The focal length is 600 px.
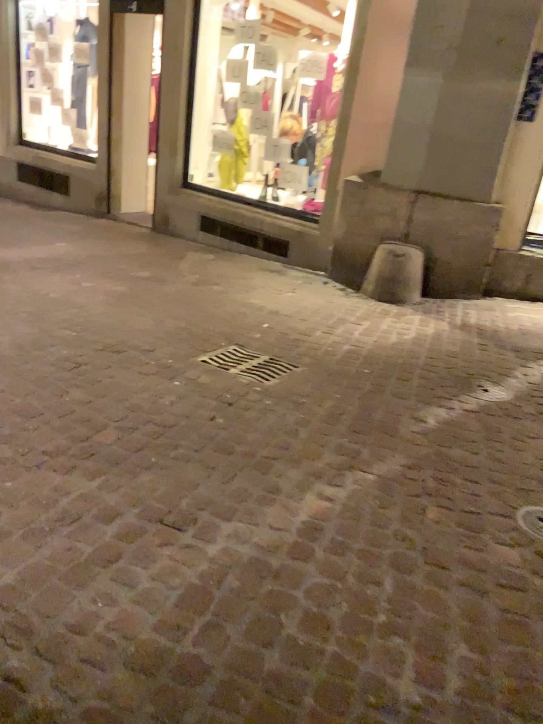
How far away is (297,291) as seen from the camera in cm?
472

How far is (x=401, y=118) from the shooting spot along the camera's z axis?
4.59 meters

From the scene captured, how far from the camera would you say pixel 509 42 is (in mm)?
4074

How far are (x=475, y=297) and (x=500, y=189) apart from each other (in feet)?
2.68

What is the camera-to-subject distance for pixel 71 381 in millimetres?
2867

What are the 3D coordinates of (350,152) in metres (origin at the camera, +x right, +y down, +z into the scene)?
(0.66, -1.65, 4.94)

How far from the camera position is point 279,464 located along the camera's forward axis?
2.36 metres

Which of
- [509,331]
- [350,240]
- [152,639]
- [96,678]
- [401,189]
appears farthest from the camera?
[350,240]

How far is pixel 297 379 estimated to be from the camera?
124 inches

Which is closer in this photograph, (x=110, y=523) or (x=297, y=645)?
(x=297, y=645)

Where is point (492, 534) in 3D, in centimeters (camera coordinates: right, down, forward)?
(75, 61, 205)

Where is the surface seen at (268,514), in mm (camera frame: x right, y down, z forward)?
(-6, 543, 2037)

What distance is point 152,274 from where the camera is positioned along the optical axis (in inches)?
192

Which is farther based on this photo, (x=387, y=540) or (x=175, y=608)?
(x=387, y=540)

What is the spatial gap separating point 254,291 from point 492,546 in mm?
3003

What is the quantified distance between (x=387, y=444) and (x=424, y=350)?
1213mm

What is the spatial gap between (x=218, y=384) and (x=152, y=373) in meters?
0.34

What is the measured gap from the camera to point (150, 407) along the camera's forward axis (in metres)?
2.70

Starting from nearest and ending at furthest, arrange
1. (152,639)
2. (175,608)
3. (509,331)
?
(152,639) < (175,608) < (509,331)

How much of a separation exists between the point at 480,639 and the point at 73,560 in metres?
1.15

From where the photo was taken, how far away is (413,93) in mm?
4457

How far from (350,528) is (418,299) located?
2.88 m
